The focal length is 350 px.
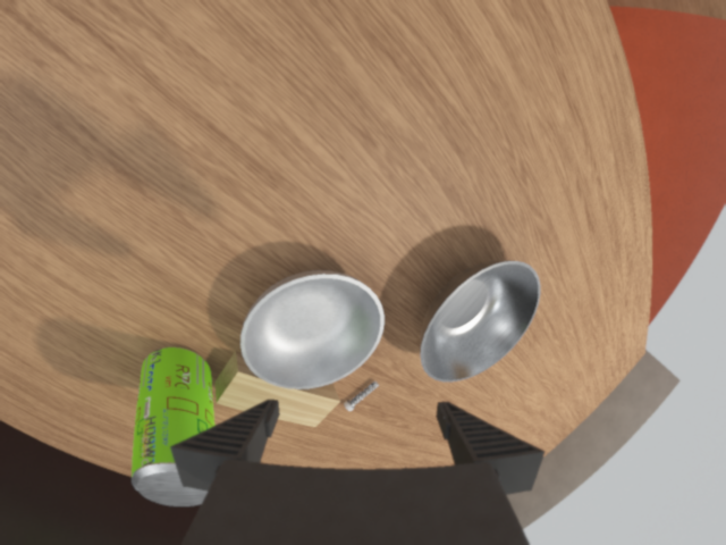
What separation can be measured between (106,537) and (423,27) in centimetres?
74.6

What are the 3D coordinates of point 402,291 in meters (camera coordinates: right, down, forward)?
(0.037, 0.018, 0.329)

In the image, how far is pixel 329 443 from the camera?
42.2 cm

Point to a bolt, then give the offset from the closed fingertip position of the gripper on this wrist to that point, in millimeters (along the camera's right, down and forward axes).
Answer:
[360, 395], offset (0, 65, 200)

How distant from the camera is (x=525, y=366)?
0.515m

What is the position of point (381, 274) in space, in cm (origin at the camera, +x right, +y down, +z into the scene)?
(1.7, 0.2, 30.9)

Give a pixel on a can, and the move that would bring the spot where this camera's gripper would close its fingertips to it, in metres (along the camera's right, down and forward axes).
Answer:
[169,421], offset (-0.131, 0.030, 0.024)

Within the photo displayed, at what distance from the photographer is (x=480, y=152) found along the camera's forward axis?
0.281m

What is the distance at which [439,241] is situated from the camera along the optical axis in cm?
31.4

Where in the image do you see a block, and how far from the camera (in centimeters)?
(255, 390), 29.0 centimeters

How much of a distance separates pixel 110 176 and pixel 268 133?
0.114m

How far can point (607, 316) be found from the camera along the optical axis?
22.40 inches

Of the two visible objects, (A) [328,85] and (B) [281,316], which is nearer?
(A) [328,85]

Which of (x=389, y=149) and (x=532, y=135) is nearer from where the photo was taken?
(x=389, y=149)

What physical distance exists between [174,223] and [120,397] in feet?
0.649

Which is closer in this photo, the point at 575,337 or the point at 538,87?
the point at 538,87

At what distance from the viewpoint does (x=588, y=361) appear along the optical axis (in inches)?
25.41

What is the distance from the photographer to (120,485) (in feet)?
1.395

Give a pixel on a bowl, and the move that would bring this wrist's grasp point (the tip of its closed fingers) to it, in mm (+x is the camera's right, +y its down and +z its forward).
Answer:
(311, 329), offset (-43, -22, 131)

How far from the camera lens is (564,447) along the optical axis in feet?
3.084

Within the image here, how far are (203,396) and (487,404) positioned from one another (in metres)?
0.458
